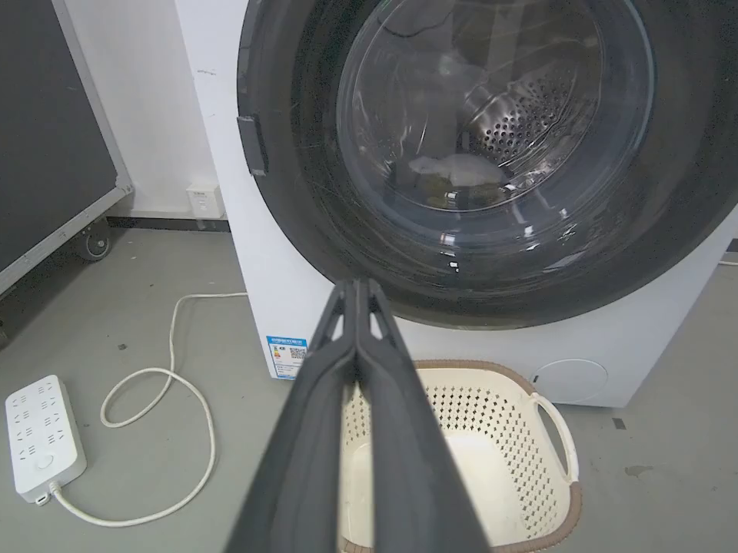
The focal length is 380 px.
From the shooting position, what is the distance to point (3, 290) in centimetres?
75.4

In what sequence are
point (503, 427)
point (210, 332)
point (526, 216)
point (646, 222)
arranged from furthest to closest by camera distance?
point (210, 332), point (503, 427), point (526, 216), point (646, 222)

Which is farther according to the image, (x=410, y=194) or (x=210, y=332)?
(x=210, y=332)

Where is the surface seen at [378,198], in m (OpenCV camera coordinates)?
(0.012, -0.097, 0.468)

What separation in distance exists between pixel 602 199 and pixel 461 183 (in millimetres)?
152

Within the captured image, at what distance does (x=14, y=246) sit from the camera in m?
0.77

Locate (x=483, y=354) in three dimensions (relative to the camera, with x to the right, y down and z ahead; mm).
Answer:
(175, 120, 582)

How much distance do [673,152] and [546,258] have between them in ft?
0.50

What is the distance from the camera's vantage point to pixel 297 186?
1.377ft

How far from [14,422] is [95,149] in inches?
27.67

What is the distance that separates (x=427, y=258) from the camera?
46.7 centimetres

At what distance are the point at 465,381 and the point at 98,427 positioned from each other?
64.8cm

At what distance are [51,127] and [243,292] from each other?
0.59 m

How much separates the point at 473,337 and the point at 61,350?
0.88 m

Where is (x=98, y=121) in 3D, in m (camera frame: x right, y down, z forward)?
(-0.734, -0.419, 0.973)

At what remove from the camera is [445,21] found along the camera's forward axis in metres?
0.35

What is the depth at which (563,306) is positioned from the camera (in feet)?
1.48

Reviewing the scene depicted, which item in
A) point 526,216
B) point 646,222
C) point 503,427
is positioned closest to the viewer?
point 646,222

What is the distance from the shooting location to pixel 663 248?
0.38 m

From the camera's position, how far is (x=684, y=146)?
0.34 metres

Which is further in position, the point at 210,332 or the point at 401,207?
the point at 210,332

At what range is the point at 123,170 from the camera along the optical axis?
1081 mm

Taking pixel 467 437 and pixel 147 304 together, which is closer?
pixel 467 437
